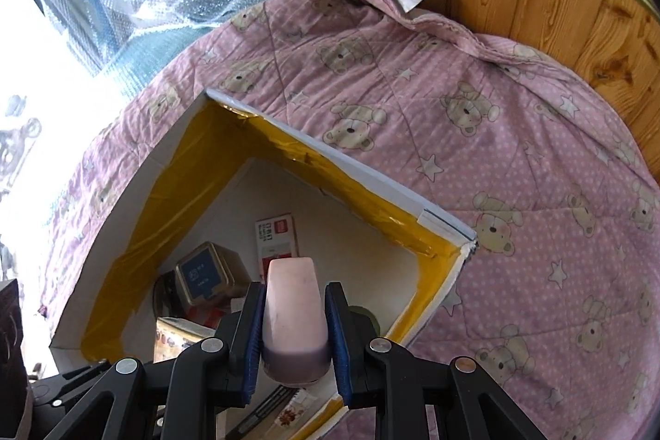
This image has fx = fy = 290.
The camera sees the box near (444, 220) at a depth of 13.2 cm.
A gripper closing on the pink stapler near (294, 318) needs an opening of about 2.2 cm.
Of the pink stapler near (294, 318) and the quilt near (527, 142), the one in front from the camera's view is the pink stapler.
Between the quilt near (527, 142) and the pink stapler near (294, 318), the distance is 30.2 cm.
